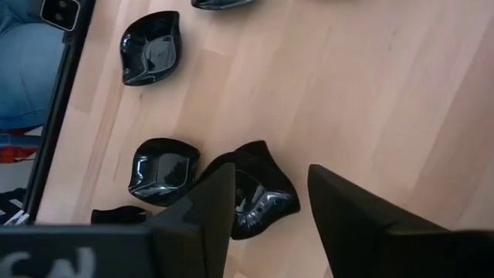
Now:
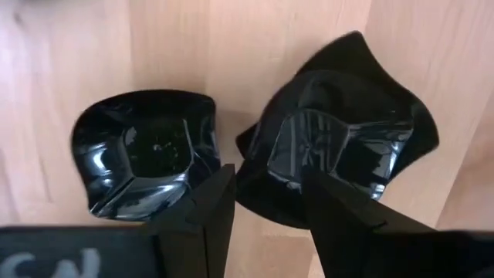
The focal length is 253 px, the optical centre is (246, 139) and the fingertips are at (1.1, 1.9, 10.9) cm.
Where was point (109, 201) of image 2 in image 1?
[137, 187]
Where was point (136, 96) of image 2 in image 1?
[169, 141]
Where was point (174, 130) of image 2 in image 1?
[182, 163]
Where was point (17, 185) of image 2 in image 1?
[105, 163]
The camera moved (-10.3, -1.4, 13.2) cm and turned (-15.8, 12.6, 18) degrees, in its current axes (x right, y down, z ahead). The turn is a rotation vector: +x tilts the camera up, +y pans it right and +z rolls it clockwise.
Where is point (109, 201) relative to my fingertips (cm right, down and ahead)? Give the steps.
Match in image 1: (137, 187)
Lens distortion: small
Corrected for the turn = (137, 187) rotated by (15.8, -12.6, -18) degrees = (81, 162)
Shift in y = 162 − 201 = -39 px
Pixels from centre = 162 − 139 = 23 px
Depth = (focal length × move down − pixels from centre × move ahead) ÷ shift = (253 × (-1.4) − 23 × 13.2) ÷ (-39) = (-354.2 − 303.6) ÷ (-39) = -657.8 ÷ (-39) = 16.9 cm
Right of the camera ≈ -9.3 cm
Down from the camera ≈ 4.2 cm
From the fingertips = (right, down, depth) − fingertips = (-9.3, 4.2, 16.9) − (1.1, 1.9, 10.9) = (-10.4, 2.3, 6.0) cm
Between the fingers? no
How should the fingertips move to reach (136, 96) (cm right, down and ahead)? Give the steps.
Match in image 1: (169, 141)
Lens distortion: small
Corrected for the turn = (169, 141) rotated by (15.8, -12.6, -18) degrees = (94, 104)
Shift in x = 94 − 136 = -42 px
Pixels from centre = 94 − 246 = -152 px
Depth = (focal length × move right − pixels from centre × move ahead) ÷ shift = (253 × (-10.3) − (-152) × 13.2) ÷ (-42) = (-2605.9 − (-2006.4)) ÷ (-42) = -599.5 ÷ (-42) = 14.3 cm
Right of the camera = (x − centre x) × depth ÷ focal length = (136 − 246) × 14.3 ÷ 253 = -6.2 cm
Down from the camera = (y − centre y) × depth ÷ focal length = (96 − 139) × 14.3 ÷ 253 = -2.4 cm
From the fingertips = (right, down, depth) − fingertips = (-6.2, -2.4, 14.3) − (1.1, 1.9, 10.9) = (-7.3, -4.3, 3.4) cm
Between the fingers? no
